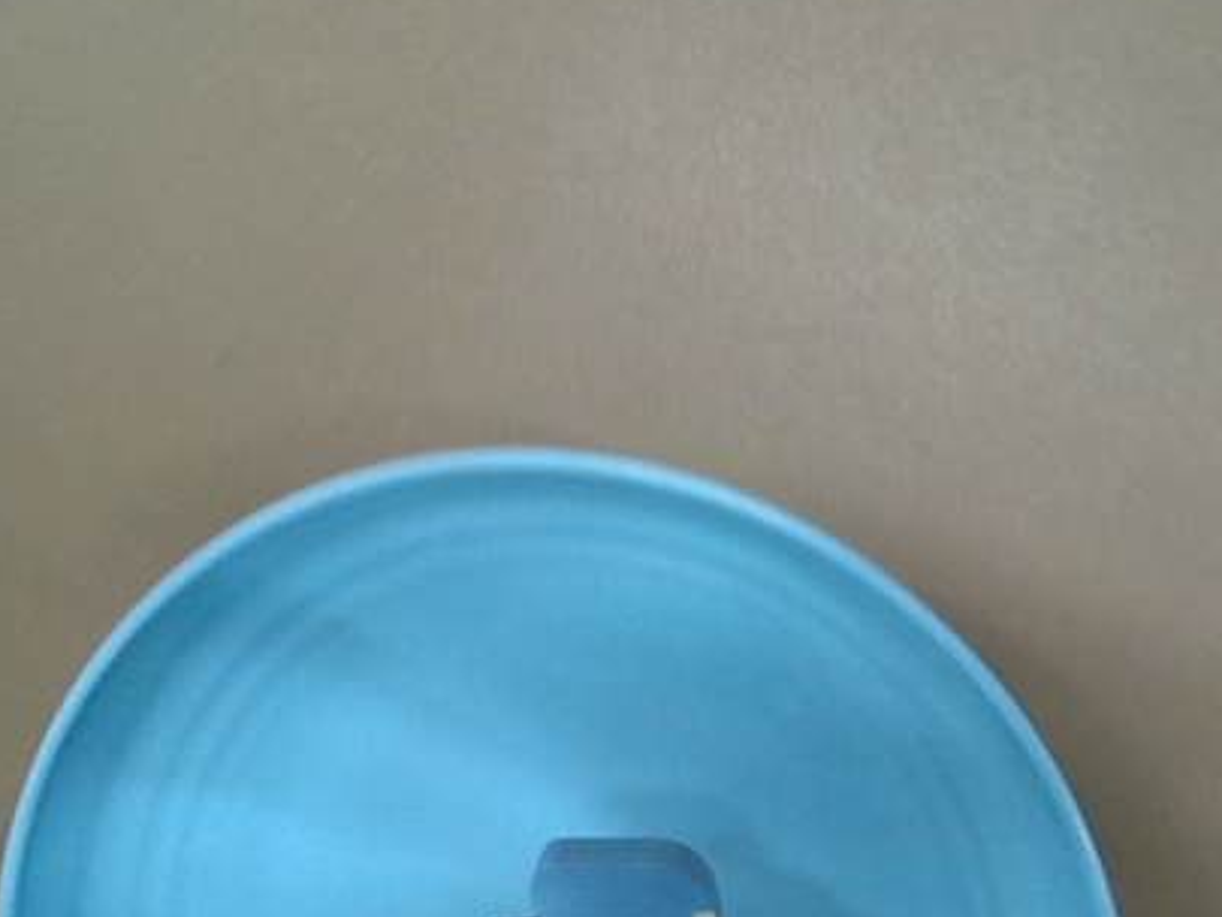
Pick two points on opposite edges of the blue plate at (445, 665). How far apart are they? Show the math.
True span ≈ 17.5 cm
Opposite edges: (22, 804), (1066, 787)
Apparent span = √((1066 − 22)² + (804 − 787)²) = 1044 px
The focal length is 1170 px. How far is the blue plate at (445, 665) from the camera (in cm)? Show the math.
Depth = focal length × true span / apparent span = 1170 × 17.5 / 1044 = 19.6 cm
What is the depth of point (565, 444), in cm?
21.1
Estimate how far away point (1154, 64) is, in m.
0.192
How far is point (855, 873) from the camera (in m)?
0.205
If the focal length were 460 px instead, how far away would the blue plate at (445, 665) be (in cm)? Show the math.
Depth = focal length × true span / apparent span = 460 × 17.5 / 1044 = 7.7 cm
